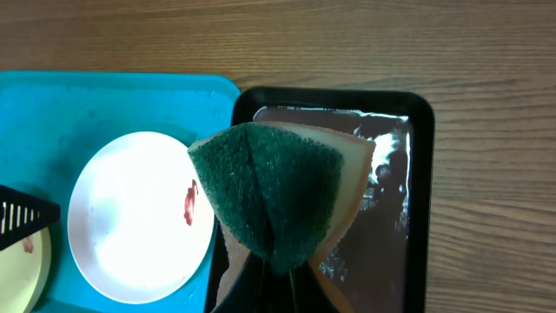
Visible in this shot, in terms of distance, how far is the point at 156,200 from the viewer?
1.065ft

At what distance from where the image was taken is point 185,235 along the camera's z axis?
12.15 inches

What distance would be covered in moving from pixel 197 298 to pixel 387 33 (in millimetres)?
350

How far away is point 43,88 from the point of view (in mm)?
398

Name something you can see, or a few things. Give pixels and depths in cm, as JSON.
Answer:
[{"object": "sponge", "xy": [277, 196], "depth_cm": 8.2}]

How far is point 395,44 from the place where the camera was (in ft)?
0.983

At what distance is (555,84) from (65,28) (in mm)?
602

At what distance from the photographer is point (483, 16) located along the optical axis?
284mm

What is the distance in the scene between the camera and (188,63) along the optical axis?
35.3 cm

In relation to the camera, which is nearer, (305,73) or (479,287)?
(479,287)

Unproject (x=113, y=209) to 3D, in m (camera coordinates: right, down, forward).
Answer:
(-0.194, 0.065, 0.335)

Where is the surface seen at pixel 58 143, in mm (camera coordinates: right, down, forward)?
(-291, -15, 375)

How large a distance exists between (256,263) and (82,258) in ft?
1.108

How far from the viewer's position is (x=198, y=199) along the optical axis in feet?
1.025

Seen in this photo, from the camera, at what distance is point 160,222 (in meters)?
0.319

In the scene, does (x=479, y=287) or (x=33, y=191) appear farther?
(x=33, y=191)

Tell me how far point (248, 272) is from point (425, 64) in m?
0.298

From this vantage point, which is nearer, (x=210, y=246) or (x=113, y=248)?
(x=210, y=246)
